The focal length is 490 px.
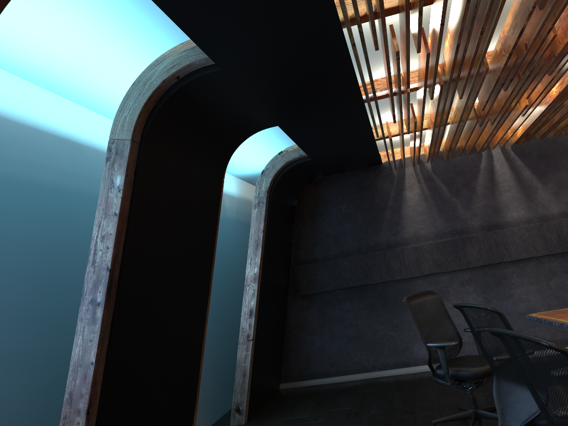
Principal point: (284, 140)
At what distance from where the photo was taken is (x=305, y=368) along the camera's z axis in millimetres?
7372

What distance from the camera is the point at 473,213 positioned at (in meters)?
7.29

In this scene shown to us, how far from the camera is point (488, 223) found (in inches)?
284

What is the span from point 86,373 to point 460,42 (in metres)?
3.22

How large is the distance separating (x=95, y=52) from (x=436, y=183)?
5462 millimetres

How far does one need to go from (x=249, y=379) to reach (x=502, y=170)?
4.67m

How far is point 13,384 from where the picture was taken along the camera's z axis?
337cm

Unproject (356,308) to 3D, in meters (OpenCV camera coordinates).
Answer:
(1.11, 2.56, 7.39)

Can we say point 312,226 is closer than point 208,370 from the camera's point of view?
No

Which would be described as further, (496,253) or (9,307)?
(496,253)

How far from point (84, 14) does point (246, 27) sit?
1.29 m

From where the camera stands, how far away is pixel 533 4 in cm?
294

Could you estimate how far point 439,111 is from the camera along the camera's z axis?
5056 mm

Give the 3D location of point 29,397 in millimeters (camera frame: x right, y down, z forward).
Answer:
(-1816, 1837, 3473)

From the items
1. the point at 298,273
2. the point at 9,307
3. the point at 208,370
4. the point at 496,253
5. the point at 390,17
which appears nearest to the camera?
the point at 9,307

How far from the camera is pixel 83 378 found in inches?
118

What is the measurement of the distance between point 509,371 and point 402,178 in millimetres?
4655

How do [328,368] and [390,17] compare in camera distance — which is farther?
[328,368]

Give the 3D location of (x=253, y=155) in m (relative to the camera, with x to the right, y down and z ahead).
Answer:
(-0.49, 0.24, 7.85)

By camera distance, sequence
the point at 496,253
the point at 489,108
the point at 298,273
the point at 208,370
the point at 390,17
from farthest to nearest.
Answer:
the point at 298,273 → the point at 496,253 → the point at 208,370 → the point at 489,108 → the point at 390,17

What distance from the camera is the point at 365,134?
18.7 ft

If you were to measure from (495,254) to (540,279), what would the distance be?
666mm

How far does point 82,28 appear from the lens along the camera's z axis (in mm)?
3555
